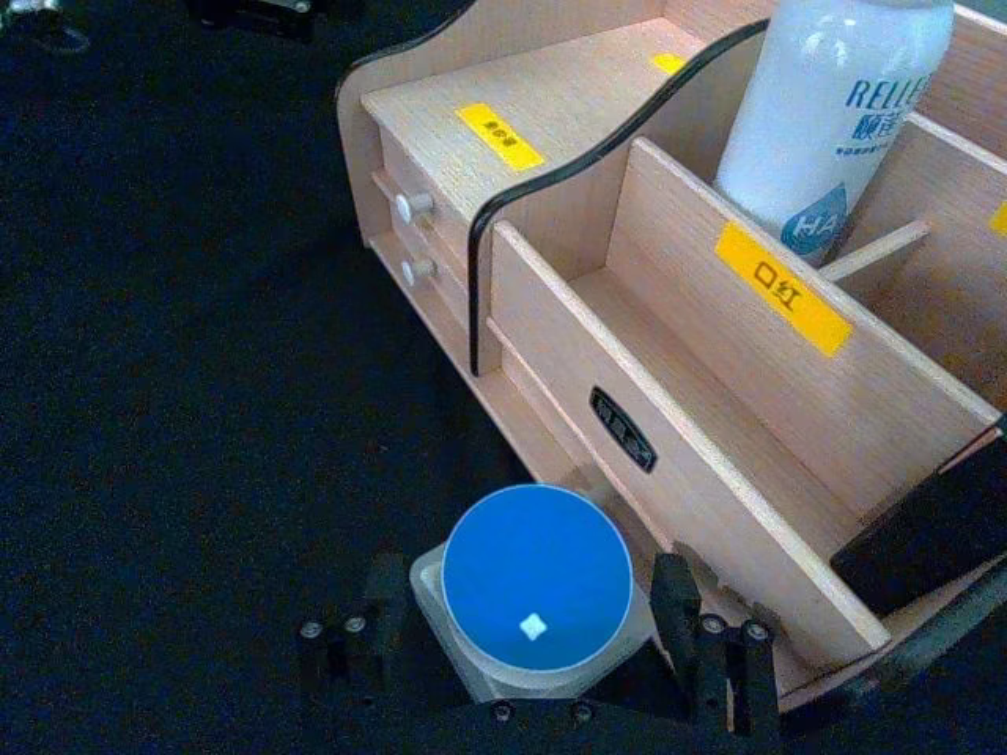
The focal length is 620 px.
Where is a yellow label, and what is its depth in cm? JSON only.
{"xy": [795, 302], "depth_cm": 18.0}
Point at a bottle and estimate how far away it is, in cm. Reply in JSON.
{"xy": [844, 69], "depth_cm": 15.3}
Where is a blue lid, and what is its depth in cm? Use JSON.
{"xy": [537, 574], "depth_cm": 17.0}
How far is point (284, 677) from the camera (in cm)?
20.3
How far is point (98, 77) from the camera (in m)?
0.416
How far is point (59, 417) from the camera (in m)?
0.257
